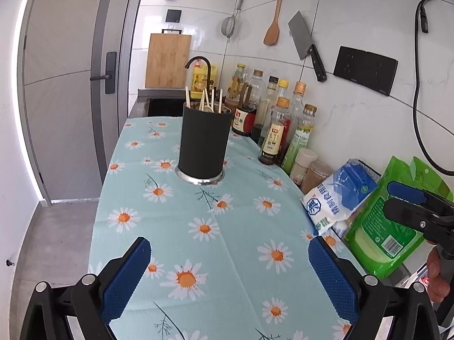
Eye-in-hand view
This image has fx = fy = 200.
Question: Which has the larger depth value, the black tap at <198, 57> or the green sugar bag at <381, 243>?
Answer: black tap

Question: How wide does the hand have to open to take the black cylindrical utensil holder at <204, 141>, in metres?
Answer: 0.098

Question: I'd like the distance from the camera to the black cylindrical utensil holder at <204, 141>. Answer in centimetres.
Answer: 38.7

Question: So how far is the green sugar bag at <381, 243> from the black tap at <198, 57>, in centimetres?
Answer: 110.5

